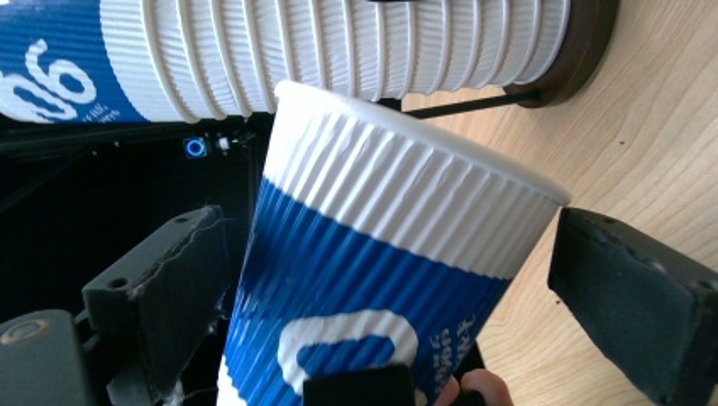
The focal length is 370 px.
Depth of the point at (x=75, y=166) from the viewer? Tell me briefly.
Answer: The depth is 1330 mm.
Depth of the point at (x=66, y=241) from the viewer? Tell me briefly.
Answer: The depth is 1326 mm.
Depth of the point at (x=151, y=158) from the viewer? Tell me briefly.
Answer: The depth is 1367 mm.
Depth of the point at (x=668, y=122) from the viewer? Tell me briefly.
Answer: The depth is 159 mm.
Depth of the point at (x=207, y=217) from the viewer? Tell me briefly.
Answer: The depth is 105 mm.
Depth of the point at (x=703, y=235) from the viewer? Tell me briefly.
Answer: The depth is 150 mm.
